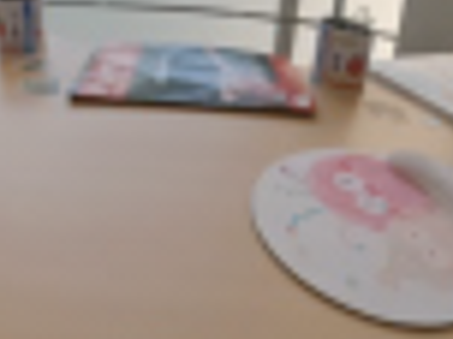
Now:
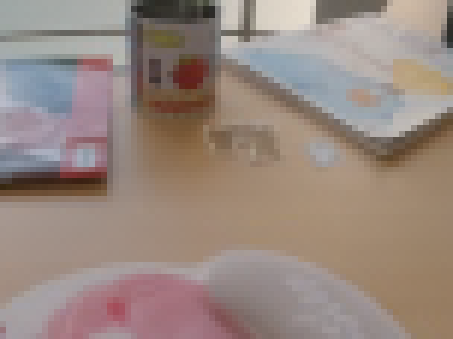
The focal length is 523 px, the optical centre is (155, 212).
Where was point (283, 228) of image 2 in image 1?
[416, 149]
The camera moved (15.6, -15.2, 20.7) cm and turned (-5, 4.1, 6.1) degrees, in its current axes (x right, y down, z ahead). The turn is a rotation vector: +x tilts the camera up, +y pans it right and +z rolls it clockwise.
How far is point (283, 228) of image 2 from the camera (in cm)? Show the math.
In image 1: (416, 149)
Lens distortion: too large to triangulate
Depth by eye ≈ 31.9 cm
